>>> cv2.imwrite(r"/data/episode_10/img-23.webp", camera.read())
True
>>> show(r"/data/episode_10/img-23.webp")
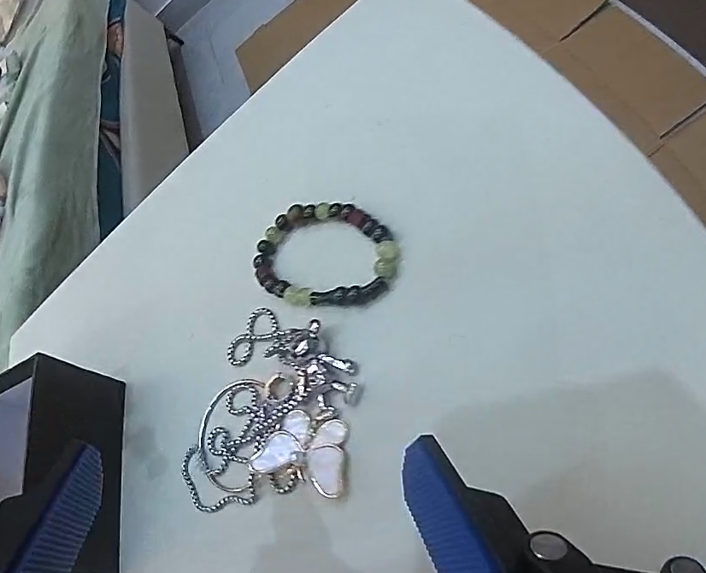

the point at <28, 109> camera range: 28 inches
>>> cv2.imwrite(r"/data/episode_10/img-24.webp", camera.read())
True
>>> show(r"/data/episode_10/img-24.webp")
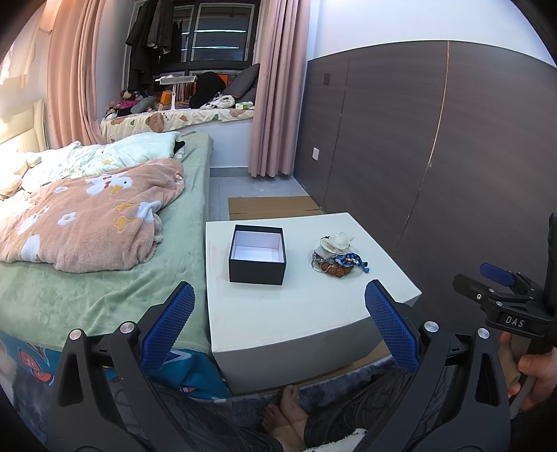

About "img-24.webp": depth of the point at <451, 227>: 24 inches
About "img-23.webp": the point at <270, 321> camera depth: 9 inches
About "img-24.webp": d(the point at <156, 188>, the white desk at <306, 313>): 23 inches
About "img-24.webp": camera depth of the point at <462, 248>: 22 inches
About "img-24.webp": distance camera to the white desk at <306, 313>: 14 inches
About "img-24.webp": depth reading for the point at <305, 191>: 75 inches
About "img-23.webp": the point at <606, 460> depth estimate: 5 inches
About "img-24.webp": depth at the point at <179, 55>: 74 inches
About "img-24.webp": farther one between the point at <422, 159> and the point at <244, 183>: the point at <244, 183>
